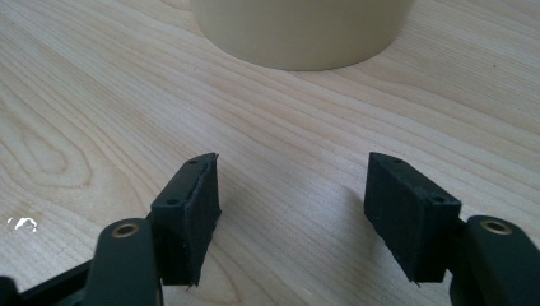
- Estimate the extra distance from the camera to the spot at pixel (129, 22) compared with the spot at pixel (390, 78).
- 24 mm farther.
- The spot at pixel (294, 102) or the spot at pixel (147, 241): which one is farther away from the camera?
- The spot at pixel (294, 102) lies farther out.
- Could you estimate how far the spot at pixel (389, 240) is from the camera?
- The spot at pixel (389, 240) sits about 76 mm away.
